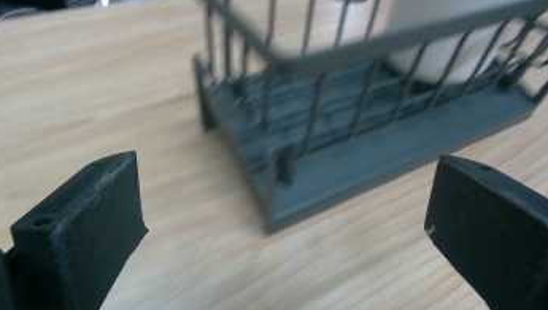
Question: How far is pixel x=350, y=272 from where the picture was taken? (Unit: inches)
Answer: 6.9

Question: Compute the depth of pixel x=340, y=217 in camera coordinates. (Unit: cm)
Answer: 19.7

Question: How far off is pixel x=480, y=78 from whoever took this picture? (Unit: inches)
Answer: 9.8

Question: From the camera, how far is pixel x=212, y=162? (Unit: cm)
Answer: 21.8

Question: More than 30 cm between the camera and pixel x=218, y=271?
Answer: no

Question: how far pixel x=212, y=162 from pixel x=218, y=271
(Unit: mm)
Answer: 73

